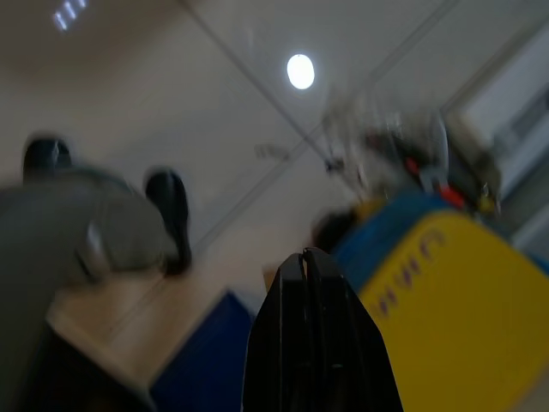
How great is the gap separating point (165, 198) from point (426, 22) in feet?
1.895

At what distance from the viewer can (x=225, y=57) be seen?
0.618 m

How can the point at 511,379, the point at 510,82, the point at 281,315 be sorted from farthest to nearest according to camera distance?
1. the point at 510,82
2. the point at 511,379
3. the point at 281,315

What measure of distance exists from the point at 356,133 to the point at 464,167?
0.703 feet

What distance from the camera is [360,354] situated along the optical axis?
0.070m

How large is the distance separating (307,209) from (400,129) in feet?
0.751

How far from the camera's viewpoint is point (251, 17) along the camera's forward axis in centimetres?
61.2

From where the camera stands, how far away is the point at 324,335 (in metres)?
0.073

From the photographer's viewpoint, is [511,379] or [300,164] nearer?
[511,379]

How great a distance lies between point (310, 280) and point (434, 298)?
381 millimetres

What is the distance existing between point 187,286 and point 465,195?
0.552 meters

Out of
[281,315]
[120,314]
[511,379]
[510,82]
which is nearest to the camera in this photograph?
[281,315]

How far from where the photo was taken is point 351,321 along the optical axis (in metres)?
0.076

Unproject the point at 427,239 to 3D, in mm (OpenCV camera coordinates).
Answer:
(179, 46, 401)

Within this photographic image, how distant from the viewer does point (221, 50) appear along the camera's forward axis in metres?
0.615

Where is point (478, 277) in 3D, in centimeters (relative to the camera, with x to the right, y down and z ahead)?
(24.3, 9.3, 40.9)

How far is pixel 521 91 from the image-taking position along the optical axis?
1.910ft

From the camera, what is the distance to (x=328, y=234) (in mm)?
654

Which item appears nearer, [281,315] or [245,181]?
[281,315]

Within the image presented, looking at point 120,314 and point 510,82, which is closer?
point 510,82

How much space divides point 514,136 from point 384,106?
8.60 inches

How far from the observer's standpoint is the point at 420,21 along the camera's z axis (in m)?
0.647

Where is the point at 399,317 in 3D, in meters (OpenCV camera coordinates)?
(0.150, 0.140, 0.411)
